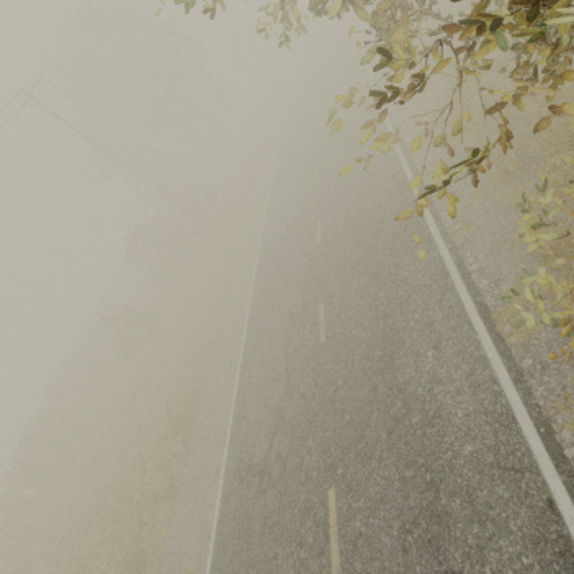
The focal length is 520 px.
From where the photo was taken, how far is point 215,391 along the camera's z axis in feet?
55.0

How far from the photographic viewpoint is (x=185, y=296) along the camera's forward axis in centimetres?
2666

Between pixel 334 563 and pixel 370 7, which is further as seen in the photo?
pixel 370 7

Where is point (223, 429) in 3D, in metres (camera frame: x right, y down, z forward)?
(-1.69, 3.88, 14.62)

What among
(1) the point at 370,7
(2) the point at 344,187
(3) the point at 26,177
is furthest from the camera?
(3) the point at 26,177

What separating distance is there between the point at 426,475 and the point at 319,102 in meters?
26.5

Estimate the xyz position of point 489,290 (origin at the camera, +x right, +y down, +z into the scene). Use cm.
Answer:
(384, 5, 956)

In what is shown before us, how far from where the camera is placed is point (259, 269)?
66.7 ft

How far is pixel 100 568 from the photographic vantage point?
15.0m

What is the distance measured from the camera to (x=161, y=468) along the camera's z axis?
1653 cm

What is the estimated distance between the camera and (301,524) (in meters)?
9.35

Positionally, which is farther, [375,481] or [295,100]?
[295,100]

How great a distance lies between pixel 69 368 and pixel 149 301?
598 centimetres

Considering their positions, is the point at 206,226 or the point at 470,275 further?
the point at 206,226

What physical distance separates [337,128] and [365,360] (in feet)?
25.2

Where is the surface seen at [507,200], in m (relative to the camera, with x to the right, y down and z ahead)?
(4.70, -1.85, 10.70)

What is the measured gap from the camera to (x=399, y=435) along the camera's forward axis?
8773mm

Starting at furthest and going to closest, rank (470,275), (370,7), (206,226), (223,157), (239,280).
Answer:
1. (223,157)
2. (370,7)
3. (206,226)
4. (239,280)
5. (470,275)

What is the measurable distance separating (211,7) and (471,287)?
6878 millimetres

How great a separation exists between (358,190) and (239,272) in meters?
7.51

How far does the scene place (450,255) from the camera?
11.0 metres

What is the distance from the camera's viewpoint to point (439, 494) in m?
7.45
